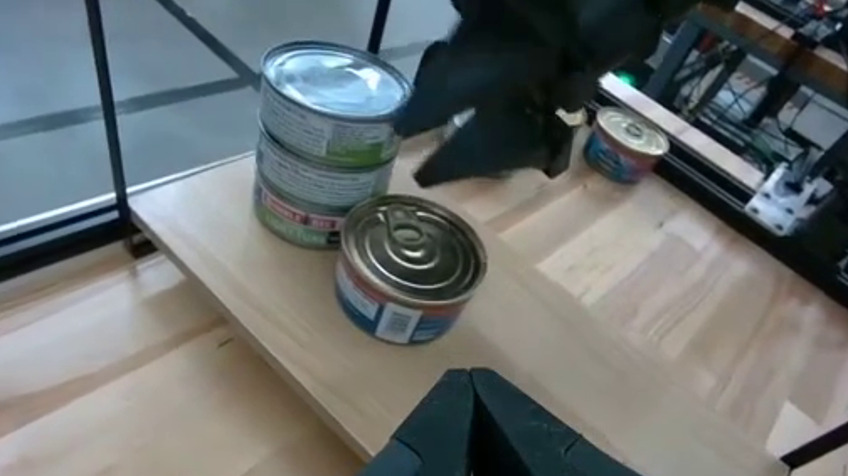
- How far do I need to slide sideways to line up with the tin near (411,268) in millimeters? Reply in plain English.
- Taken left-right from the claw, the tin near (411,268) is located 18 mm left.
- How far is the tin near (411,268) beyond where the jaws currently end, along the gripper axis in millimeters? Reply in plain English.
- Looking down the gripper's axis, the fingertips are behind the tin near (411,268) by 191 mm.
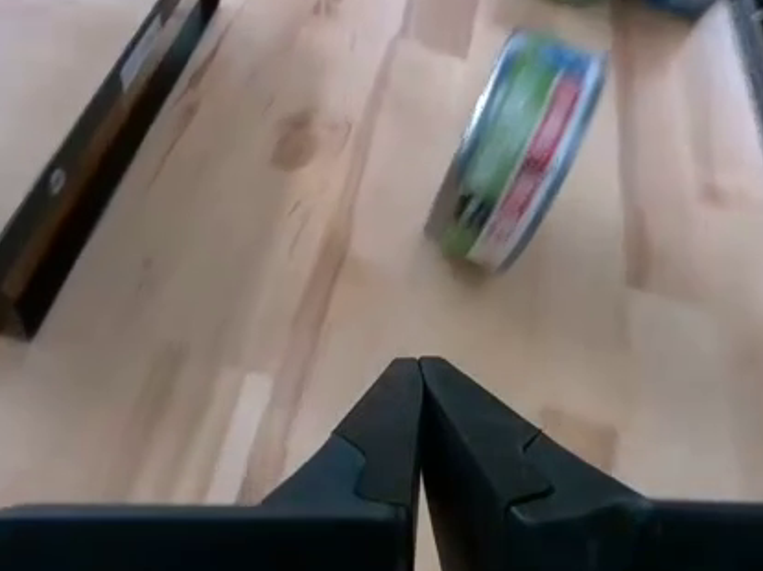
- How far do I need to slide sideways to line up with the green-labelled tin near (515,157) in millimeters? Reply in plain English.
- Taken left-right from the claw, the green-labelled tin near (515,157) is located 37 mm right.
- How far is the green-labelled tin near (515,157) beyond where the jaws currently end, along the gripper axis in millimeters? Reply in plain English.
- Looking down the gripper's axis, the fingertips are behind the green-labelled tin near (515,157) by 98 mm.
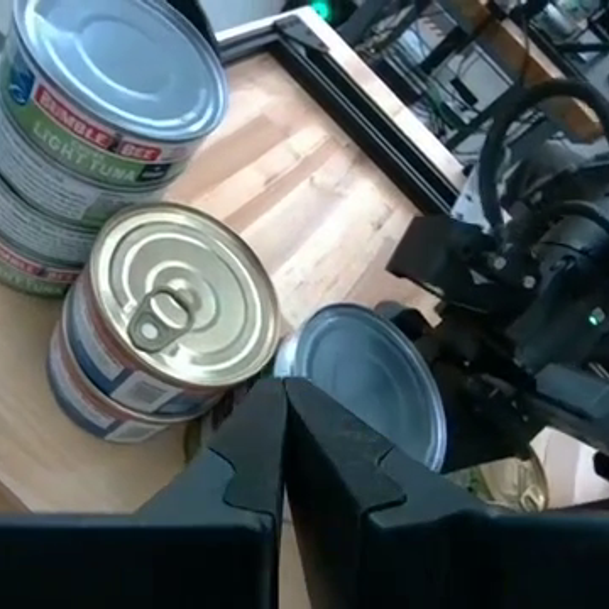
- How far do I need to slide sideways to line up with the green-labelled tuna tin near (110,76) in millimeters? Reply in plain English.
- Taken left-right from the claw, the green-labelled tuna tin near (110,76) is located 56 mm left.
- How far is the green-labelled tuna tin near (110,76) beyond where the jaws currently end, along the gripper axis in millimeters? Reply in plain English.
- Looking down the gripper's axis, the fingertips are behind the green-labelled tuna tin near (110,76) by 119 mm.
